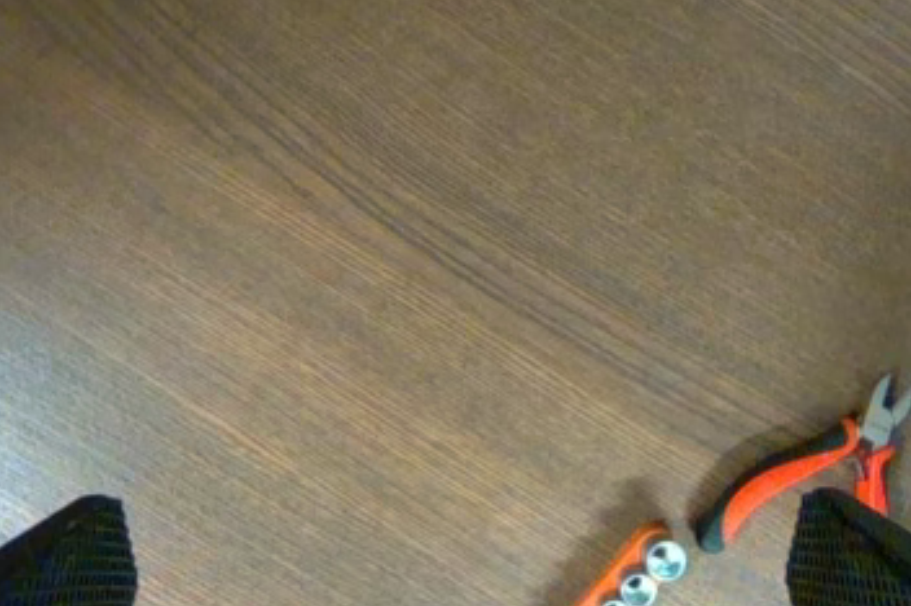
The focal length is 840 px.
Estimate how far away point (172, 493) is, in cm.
35.5
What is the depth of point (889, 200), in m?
0.370
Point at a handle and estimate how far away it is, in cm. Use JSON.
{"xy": [813, 457], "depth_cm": 35.3}
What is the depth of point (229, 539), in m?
0.355
